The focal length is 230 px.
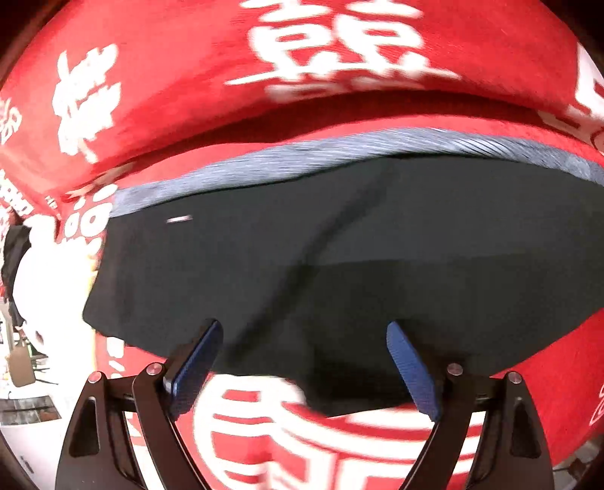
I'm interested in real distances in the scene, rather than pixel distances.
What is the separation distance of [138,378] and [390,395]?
15.4 cm

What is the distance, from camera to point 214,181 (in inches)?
8.26

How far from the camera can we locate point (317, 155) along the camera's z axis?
0.598ft

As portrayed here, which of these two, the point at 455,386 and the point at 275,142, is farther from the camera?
the point at 275,142

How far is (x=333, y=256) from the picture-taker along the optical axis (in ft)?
0.589

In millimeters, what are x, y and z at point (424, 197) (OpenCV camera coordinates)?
(98, -48, 167)

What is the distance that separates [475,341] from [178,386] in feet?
0.594

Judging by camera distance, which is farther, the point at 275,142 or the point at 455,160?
the point at 275,142

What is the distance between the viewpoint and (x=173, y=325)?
19.2 cm

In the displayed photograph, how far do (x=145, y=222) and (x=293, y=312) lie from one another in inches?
8.13

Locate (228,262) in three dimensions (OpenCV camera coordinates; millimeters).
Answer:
(-67, 5, 201)

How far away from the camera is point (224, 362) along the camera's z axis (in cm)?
17.5

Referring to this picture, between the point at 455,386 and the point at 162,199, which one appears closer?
the point at 455,386

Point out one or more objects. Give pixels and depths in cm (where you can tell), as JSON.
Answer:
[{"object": "room floor", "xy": [51, 391]}, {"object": "grey patterned waistband", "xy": [340, 155], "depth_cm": 18.0}, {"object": "red backrest cushion", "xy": [302, 57], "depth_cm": 15.3}, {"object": "black pants", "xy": [340, 256], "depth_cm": 17.8}]

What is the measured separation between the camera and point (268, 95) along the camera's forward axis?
0.188 m

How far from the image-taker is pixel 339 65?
156 millimetres

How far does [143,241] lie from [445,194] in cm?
31.0

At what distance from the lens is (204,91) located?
0.180 metres
